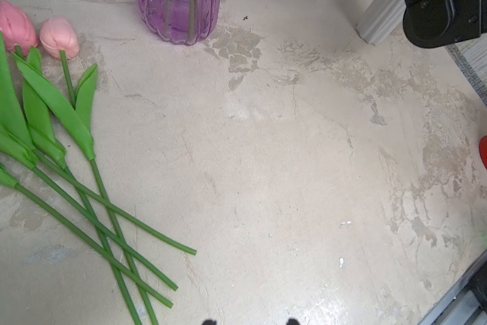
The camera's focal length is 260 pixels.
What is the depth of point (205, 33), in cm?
34.8
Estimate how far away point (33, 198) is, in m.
0.24
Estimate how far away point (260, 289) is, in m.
0.28
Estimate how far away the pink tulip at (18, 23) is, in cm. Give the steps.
True span ≈ 2.9 cm
Opposite edges: (3, 34), (28, 17)
Apparent span = √((28 − 3)² + (34 − 17)²) = 30 px
Distance = focal length × true span / apparent span = 260 × 2.9 / 30 = 25.1 cm
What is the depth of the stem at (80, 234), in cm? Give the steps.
True span ≈ 17.5 cm
Opposite edges: (17, 185), (171, 306)
Apparent span = √((171 − 17)² + (306 − 185)²) = 196 px
Distance = focal length × true span / apparent span = 260 × 17.5 / 196 = 23.2 cm
